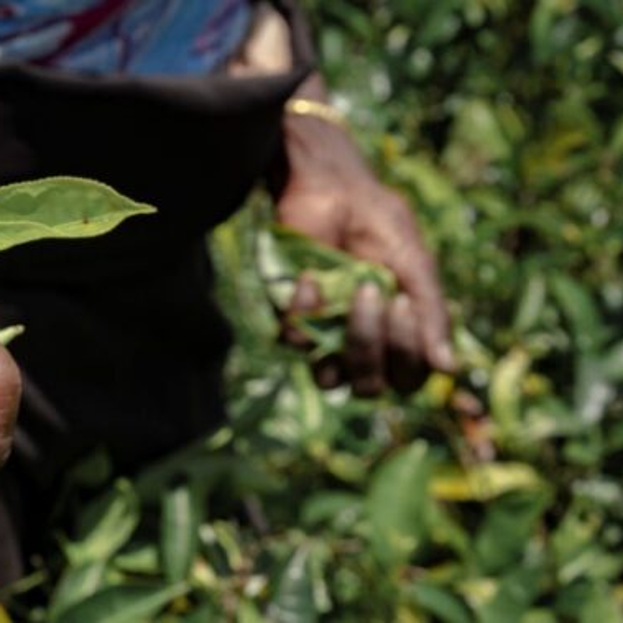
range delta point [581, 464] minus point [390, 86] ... -1.0 feet
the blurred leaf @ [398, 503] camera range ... 5.1 feet
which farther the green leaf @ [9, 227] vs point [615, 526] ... Point [615, 526]
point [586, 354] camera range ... 5.9 feet
